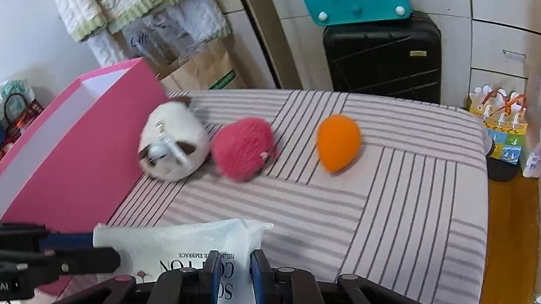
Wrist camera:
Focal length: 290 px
Operator: If the orange sponge were pushed straight away from the white plush, which way would it move from the camera's view, left or right?
Robot: Right
Operator: If the orange sponge and the white plush were packed into a tray keeping their left-to-right order from the photo, which end would the white plush go in, right or left?
Robot: Left
